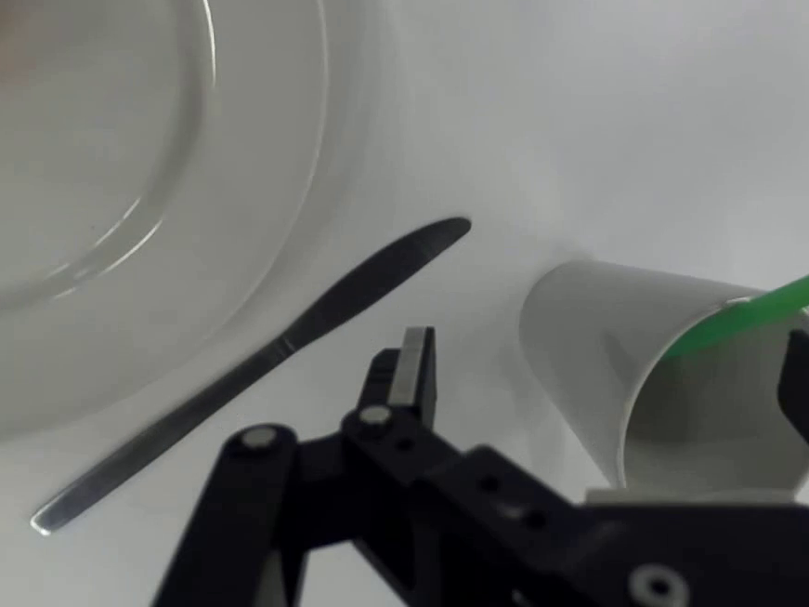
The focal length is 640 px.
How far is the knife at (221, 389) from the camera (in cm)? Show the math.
Real size ≈ 20.3 cm
Edges: (33, 526), (459, 217)
Size in pixels = √((459 - 33)² + (526 - 217)²) = 526 px
Depth = focal length × real size / size in pixels = 640 × 20.3 / 526 = 24.7 cm
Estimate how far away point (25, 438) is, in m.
0.234
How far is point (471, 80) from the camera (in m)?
0.256
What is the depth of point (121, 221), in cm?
21.8
